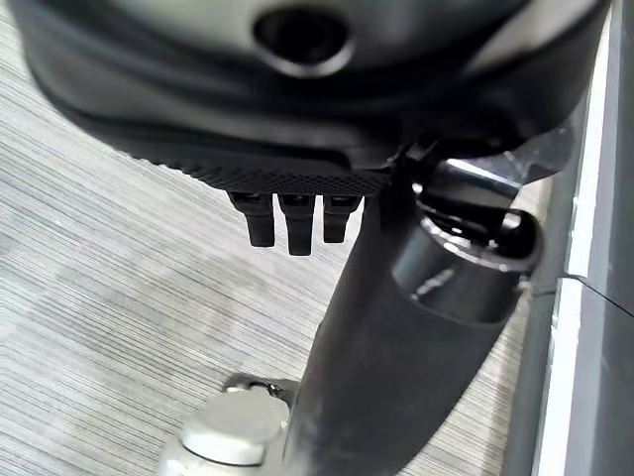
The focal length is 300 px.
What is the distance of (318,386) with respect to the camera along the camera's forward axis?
0.337 feet

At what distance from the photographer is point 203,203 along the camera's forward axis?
0.60 metres

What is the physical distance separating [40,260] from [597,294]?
112.2 cm

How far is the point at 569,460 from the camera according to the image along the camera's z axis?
563mm

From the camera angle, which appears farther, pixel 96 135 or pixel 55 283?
pixel 55 283

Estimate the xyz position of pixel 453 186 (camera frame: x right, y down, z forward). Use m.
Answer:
(0.027, -0.014, 0.067)

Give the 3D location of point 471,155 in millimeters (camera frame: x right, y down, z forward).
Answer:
(29, -20, 64)

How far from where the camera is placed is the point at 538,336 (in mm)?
724

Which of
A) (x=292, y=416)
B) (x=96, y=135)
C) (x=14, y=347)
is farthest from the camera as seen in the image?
(x=14, y=347)

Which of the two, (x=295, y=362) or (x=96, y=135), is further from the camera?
(x=295, y=362)

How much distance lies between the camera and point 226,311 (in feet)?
1.83

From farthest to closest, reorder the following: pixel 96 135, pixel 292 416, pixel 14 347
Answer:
1. pixel 14 347
2. pixel 292 416
3. pixel 96 135

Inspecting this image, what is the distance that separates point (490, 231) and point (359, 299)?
3.7 centimetres

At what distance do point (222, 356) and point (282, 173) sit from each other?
544 mm

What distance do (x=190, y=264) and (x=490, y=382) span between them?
73.2 centimetres

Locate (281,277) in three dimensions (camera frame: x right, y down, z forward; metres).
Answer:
(-0.103, 0.058, 0.614)

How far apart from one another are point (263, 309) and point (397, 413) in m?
0.53

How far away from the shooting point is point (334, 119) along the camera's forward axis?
0.05m

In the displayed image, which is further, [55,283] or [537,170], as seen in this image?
[55,283]

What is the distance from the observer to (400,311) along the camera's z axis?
7.5cm

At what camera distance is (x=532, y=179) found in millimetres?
67

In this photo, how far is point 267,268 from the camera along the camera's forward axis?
2.001 feet
